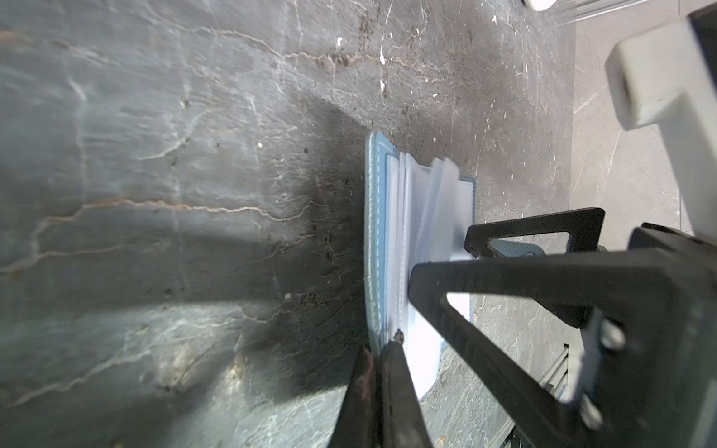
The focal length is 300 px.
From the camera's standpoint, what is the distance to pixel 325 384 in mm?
130

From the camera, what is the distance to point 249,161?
9.9 centimetres

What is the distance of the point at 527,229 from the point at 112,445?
0.639 feet

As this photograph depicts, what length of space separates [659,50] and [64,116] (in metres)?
0.175

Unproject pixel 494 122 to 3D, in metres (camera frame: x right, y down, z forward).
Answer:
(0.122, -0.085, 0.257)

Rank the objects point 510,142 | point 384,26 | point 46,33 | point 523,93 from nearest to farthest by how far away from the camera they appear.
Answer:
point 46,33 → point 384,26 → point 510,142 → point 523,93

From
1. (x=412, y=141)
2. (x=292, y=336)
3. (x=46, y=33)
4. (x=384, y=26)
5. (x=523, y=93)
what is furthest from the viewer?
(x=523, y=93)

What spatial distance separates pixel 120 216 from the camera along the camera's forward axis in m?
0.078

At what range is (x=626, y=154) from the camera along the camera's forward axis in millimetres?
593

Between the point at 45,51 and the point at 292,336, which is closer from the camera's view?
the point at 45,51

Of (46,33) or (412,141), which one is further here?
(412,141)

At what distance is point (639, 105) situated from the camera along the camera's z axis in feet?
0.332

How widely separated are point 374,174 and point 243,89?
4.9cm

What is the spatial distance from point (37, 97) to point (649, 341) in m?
0.144

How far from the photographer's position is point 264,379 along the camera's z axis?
11.0cm

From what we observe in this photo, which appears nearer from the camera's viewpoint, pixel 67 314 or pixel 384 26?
pixel 67 314

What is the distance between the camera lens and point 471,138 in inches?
8.79

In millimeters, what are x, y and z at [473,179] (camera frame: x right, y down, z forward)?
(88, -32, 223)

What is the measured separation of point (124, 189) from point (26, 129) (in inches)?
0.75

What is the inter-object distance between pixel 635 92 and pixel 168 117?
15.5 centimetres

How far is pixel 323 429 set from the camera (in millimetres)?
131

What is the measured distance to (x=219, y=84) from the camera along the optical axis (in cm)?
9.0

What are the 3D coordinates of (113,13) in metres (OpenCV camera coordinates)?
(-0.057, -0.046, 0.072)
